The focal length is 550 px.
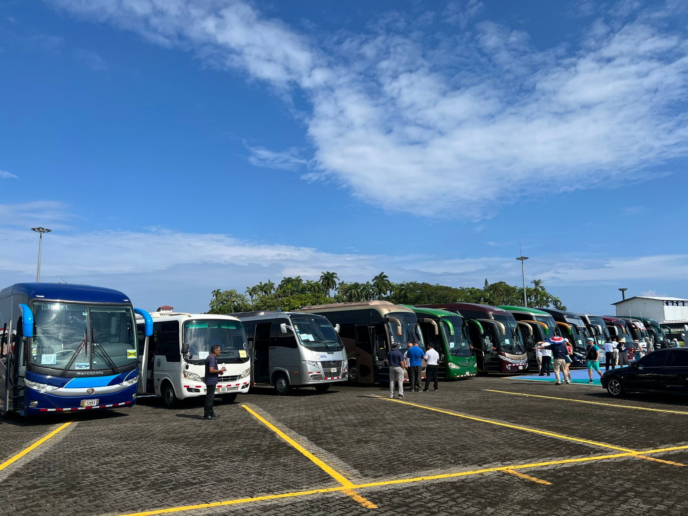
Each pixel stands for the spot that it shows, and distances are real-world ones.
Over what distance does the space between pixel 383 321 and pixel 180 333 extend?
828cm

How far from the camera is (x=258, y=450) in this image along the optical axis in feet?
29.2

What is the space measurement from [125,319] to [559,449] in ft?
34.5

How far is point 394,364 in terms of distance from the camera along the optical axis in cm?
1683

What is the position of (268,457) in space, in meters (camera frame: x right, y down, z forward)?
(-1.14, 3.03, 8.34)

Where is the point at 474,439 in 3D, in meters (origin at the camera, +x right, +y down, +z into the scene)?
(2.23, 3.10, 9.37)

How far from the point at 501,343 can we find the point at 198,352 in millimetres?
15467

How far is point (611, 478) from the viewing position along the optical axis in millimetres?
6766

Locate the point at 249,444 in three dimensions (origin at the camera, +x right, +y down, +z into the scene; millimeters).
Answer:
(-1617, 3201, 9438)

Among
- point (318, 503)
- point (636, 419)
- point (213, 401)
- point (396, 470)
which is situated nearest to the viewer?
point (318, 503)

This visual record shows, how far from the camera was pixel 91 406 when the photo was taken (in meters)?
12.4

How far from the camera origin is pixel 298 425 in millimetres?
11445

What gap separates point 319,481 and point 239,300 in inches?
2709

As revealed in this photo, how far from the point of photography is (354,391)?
19844 mm

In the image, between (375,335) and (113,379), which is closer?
(113,379)

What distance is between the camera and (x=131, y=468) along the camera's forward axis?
7695mm

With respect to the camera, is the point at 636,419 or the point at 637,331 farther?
the point at 637,331

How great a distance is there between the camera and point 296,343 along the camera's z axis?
1836 cm

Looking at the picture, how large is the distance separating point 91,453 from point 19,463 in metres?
1.02

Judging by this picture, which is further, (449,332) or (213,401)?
(449,332)

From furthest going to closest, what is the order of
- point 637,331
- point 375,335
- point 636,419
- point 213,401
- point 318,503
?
point 637,331 > point 375,335 > point 213,401 > point 636,419 > point 318,503

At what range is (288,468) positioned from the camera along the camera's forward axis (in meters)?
7.63

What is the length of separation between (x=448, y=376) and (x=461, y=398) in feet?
21.4
